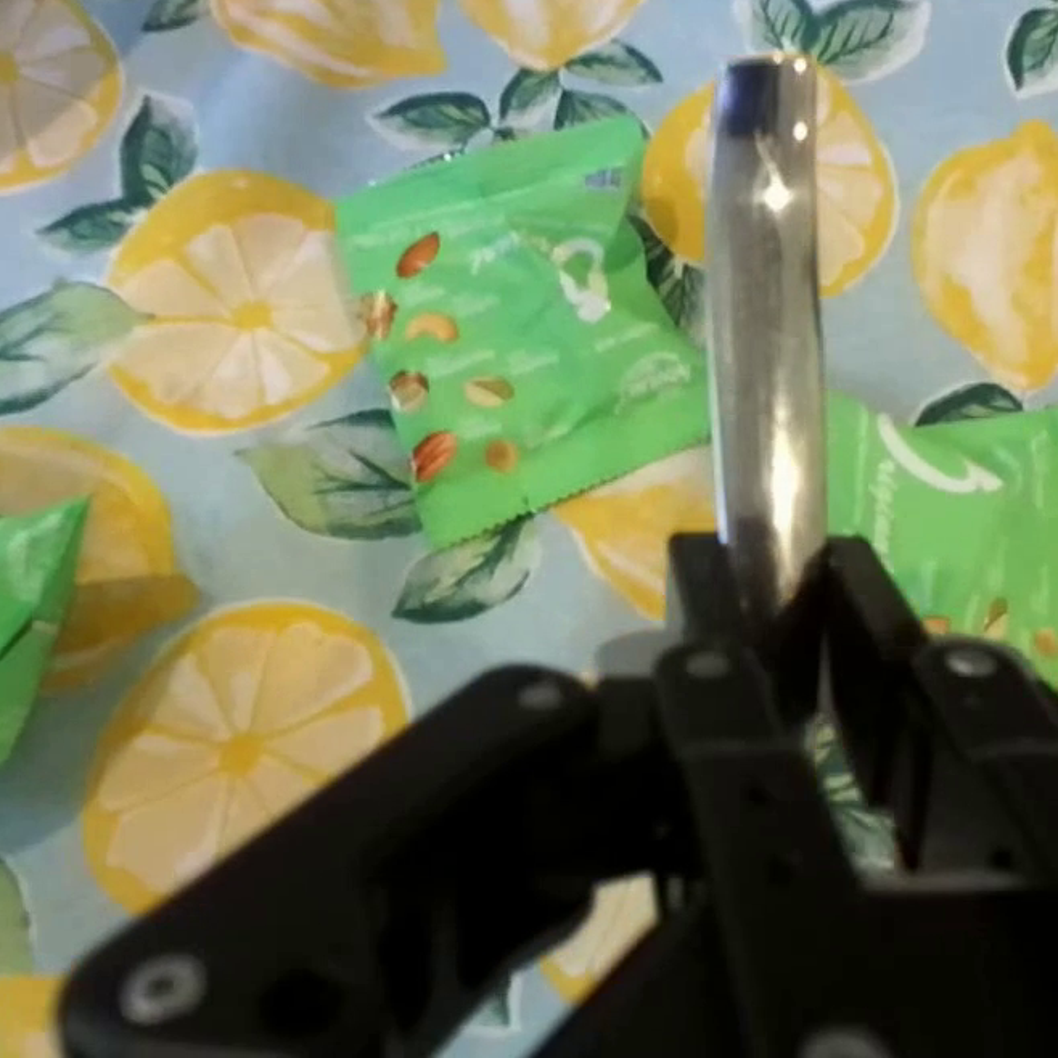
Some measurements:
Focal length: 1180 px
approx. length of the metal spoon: 8 centimetres
